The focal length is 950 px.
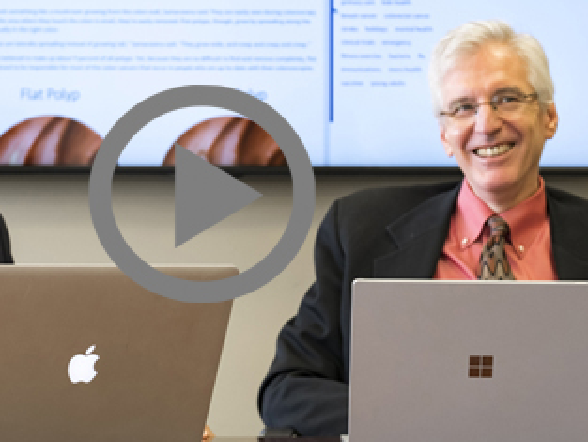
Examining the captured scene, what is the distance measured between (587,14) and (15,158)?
1567 millimetres

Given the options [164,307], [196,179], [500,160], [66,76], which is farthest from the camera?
[66,76]

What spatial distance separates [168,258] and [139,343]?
1.51 metres

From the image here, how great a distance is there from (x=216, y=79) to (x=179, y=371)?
1521mm

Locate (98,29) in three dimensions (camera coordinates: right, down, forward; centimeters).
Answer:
(-52, -51, 250)

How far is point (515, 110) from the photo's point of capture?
2.03 m

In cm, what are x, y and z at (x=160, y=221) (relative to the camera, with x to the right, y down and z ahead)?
(-37, 0, 257)

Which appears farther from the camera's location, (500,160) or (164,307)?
(500,160)

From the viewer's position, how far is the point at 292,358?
184 cm

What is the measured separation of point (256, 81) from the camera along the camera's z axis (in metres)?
2.53

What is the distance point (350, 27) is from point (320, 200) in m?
0.47

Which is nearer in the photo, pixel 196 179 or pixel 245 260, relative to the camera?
pixel 196 179

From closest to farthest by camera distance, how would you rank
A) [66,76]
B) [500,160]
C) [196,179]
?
[196,179] → [500,160] → [66,76]

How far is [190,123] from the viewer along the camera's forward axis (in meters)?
2.52

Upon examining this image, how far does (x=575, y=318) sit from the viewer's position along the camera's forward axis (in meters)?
1.23

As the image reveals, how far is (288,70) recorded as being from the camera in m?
2.54

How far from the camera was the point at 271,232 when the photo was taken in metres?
2.59

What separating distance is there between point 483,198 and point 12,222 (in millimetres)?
1256

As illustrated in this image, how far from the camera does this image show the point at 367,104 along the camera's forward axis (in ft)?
8.38

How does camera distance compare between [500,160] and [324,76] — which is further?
[324,76]

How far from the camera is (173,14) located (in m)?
2.51

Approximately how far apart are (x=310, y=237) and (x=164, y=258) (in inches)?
16.3

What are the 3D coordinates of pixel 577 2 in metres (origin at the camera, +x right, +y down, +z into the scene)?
(0.75, -0.58, 2.60)
